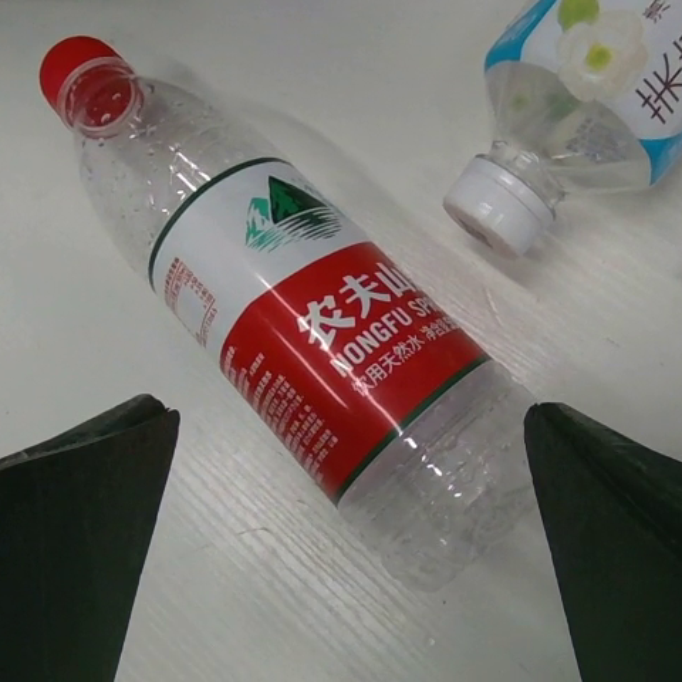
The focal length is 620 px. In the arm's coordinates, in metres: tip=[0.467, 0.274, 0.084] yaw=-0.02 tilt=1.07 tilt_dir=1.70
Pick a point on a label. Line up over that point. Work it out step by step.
Label: at (338, 348)
Where the gripper would land: (353, 414)
Gap right in the picture ~ -0.004 m
Gap up in the picture ~ 0.017 m
Picture right, in the arm's axes = (cos(yaw), sin(yaw)) = (cos(-0.02), sin(-0.02)) = (1.000, -0.020)
Picture up, in the arm's axes = (-sin(yaw), cos(yaw)) = (0.020, 1.000)
Move = gap right * picture right + gap up * picture up = -0.004 * (1.000, -0.020) + 0.017 * (0.020, 1.000) = (-0.004, 0.017) m
Target = tip + move = (0.467, 0.274) + (-0.004, 0.017) = (0.463, 0.291) m
Length of the move = sqrt((-0.004)**2 + 0.017**2) = 0.017 m
Lined up before moving (within 0.02 m)? 0.017 < 0.02, so yes
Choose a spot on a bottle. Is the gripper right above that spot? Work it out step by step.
Bottle: at (385, 398)
Where the gripper would land: (353, 414)
Gap right in the picture ~ 0.008 m
Gap up in the picture ~ 0.004 m
Picture right, in the arm's axes = (cos(yaw), sin(yaw)) = (cos(-0.02), sin(-0.02)) = (1.000, -0.020)
Picture up, in the arm's axes = (-sin(yaw), cos(yaw)) = (0.020, 1.000)
Move = gap right * picture right + gap up * picture up = 0.008 * (1.000, -0.020) + 0.004 * (0.020, 1.000) = (0.008, 0.004) m
Target = tip + move = (0.467, 0.274) + (0.008, 0.004) = (0.475, 0.278) m
Length of the move = sqrt(0.008**2 + 0.004**2) = 0.009 m
Lined up (within 0.02 m)? 0.009 < 0.02, so yes
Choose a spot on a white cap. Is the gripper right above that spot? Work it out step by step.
White cap: at (498, 209)
Where the gripper would land: (353, 414)
Gap right in the picture ~ 0.037 m
Gap up in the picture ~ 0.059 m
Picture right, in the arm's axes = (cos(yaw), sin(yaw)) = (cos(-0.02), sin(-0.02)) = (1.000, -0.020)
Picture up, in the arm's axes = (-sin(yaw), cos(yaw)) = (0.020, 1.000)
Move = gap right * picture right + gap up * picture up = 0.037 * (1.000, -0.020) + 0.059 * (0.020, 1.000) = (0.038, 0.058) m
Target = tip + move = (0.467, 0.274) + (0.038, 0.058) = (0.505, 0.332) m
Length of the move = sqrt(0.038**2 + 0.058**2) = 0.069 m
Lined up (within 0.02 m)? 0.069 >= 0.02, so no
